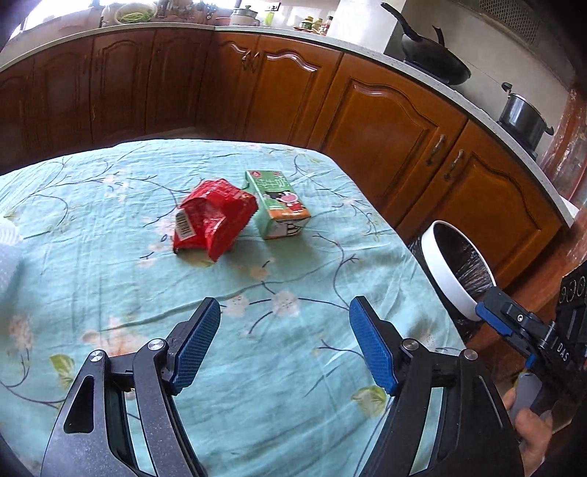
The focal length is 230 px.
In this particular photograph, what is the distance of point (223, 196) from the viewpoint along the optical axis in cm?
18.5

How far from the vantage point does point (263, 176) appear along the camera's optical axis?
255mm

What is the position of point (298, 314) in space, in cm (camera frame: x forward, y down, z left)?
(18.3, 6.1, -1.4)

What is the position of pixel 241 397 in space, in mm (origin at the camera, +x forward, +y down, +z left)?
(124, 105, 27)

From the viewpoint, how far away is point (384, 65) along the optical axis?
480 mm

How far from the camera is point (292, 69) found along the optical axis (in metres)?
0.70

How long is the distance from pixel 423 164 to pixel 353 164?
24.5 centimetres

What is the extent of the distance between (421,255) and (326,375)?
0.25 metres

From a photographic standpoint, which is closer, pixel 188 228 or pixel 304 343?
pixel 304 343

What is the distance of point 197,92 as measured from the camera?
1.12 metres

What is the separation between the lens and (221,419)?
0.355ft

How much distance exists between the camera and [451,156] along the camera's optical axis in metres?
0.48

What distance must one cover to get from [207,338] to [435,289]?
31.0 centimetres

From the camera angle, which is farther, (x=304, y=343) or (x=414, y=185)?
(x=414, y=185)

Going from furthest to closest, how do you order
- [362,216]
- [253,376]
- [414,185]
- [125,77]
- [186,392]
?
[125,77] → [414,185] → [362,216] → [253,376] → [186,392]

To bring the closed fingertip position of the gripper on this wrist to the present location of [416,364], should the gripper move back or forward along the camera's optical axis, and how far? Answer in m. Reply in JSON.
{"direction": "back", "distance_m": 0.072}

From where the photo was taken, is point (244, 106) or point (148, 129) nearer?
point (244, 106)

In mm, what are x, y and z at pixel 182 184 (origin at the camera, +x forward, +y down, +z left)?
(251, -69, 121)

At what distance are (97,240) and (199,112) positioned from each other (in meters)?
1.38

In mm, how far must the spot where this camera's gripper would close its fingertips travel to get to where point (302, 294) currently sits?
71

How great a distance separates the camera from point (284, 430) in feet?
0.37

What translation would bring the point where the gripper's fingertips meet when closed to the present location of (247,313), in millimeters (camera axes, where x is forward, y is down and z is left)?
(40, 22, 28)

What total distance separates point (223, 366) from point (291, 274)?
0.10 metres

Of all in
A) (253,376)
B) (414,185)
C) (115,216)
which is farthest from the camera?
(414,185)

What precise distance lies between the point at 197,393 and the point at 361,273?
19.8 centimetres

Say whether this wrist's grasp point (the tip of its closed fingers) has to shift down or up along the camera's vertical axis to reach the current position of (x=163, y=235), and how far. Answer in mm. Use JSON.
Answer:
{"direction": "up", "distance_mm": 40}

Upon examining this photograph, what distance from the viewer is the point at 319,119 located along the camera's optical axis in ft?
2.39
